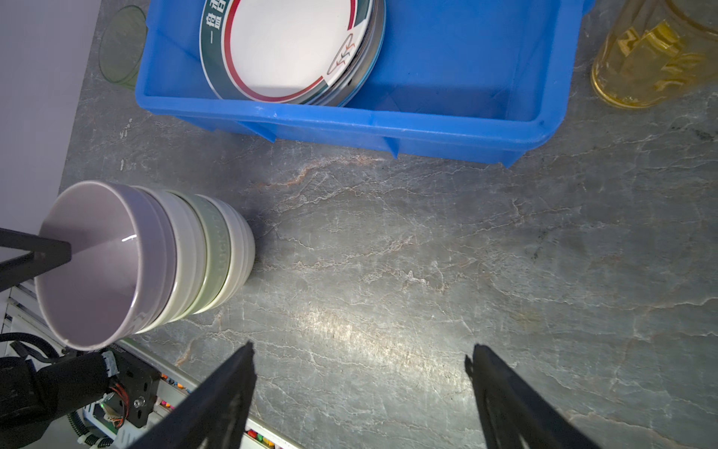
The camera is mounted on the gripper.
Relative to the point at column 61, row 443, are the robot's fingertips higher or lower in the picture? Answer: higher
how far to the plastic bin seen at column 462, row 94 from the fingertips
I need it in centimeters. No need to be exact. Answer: 24 cm
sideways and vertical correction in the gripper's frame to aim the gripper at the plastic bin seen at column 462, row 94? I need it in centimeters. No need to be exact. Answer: right 10 cm, then up 8 cm
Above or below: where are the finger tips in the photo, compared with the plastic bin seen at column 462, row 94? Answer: below
